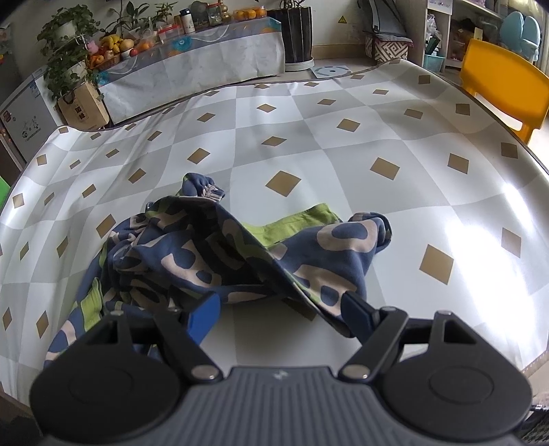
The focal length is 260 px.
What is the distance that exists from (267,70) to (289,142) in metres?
1.240

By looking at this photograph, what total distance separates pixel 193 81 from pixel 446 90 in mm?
1437

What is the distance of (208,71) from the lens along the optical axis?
132.0 cm

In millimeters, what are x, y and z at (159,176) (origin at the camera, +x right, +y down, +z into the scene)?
(-272, -135, 518)

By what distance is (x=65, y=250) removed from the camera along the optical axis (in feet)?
1.349

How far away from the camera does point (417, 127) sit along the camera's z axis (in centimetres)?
47.4

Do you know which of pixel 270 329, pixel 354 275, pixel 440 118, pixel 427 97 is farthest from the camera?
pixel 427 97

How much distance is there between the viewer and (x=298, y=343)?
0.255 m

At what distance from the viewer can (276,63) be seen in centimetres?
137.0

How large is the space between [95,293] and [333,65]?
1.869 metres

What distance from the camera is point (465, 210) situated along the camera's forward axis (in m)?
0.332

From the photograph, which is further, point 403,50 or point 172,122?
point 403,50

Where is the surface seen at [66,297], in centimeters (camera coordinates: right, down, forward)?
(-38.8, 10.9, 33.1)

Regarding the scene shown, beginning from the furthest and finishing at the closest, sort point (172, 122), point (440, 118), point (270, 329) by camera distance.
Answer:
1. point (172, 122)
2. point (440, 118)
3. point (270, 329)

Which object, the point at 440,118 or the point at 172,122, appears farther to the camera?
the point at 172,122

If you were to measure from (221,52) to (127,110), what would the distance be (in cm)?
73.2

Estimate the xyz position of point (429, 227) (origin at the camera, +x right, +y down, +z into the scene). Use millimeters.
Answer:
(211, -13, 318)

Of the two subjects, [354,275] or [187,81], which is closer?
[354,275]

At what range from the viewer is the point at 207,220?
331 millimetres

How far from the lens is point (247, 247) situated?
256 mm

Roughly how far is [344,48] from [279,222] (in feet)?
6.502

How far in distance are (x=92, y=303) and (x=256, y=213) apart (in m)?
0.270
